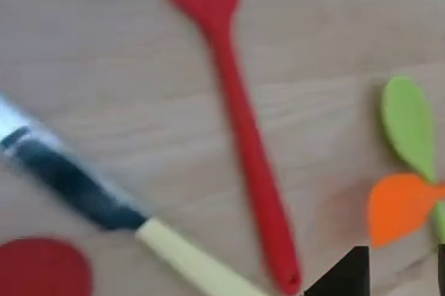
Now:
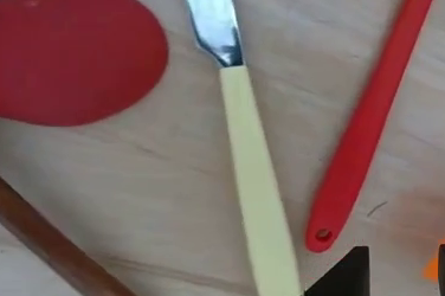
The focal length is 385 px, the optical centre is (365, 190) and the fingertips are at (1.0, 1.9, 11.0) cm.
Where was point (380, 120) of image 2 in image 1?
[266, 175]
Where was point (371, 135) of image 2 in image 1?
[269, 190]
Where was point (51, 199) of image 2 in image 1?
out of view
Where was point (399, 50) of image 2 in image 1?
[245, 119]
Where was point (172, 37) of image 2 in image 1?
[80, 241]
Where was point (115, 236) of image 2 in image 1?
out of view
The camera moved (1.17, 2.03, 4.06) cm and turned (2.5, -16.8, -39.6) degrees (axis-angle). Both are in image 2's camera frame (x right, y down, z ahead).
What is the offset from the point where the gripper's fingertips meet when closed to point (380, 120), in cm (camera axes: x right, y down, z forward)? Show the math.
Same point in image 1: (266, 175)
Lens distortion: small
Without the rotation = (266, 175) rotated by (-2.5, 16.8, 39.6) degrees = (398, 170)
Parallax in y = 170 - 120 = 50 px
Pixels from centre = 170 - 190 = -20 px
Depth = (focal length * move down - pixels from centre * move ahead) / parallax = (385 * 2.03 - (-20) * 4.06) / 50 = (781.55 - (-81.2)) / 50 = 862.75 / 50 = 17.3 cm
Right of the camera = (x - centre x) * depth / focal length = (380 - 365) * 17.3 / 385 = 0.7 cm
Down from the camera = (y - centre y) * depth / focal length = (120 - 190) * 17.3 / 385 = -3.1 cm
From the fingertips = (right, down, depth) - fingertips = (0.7, -3.1, 17.3) - (1.0, 1.9, 11.0) = (-0.3, -5.0, 6.3) cm
Would closing now pinch that exact spot? no
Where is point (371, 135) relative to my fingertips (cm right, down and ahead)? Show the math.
Same point in image 1: (269, 190)
Lens distortion: small
Without the rotation = (269, 190) rotated by (-2.5, 16.8, 39.6) degrees = (391, 183)
Parallax in y = 183 - 135 = 48 px
Pixels from centre = 183 - 190 = -7 px
Depth = (focal length * move down - pixels from centre * move ahead) / parallax = (385 * 2.03 - (-7) * 4.06) / 48 = (781.55 - (-28.42)) / 48 = 809.97 / 48 = 16.9 cm
Right of the camera = (x - centre x) * depth / focal length = (371 - 365) * 16.9 / 385 = 0.3 cm
Down from the camera = (y - centre y) * depth / focal length = (135 - 190) * 16.9 / 385 = -2.4 cm
From the fingertips = (right, down, depth) - fingertips = (0.3, -2.4, 16.9) - (1.0, 1.9, 11.0) = (-0.7, -4.3, 5.9) cm
Would closing now pinch that exact spot? no
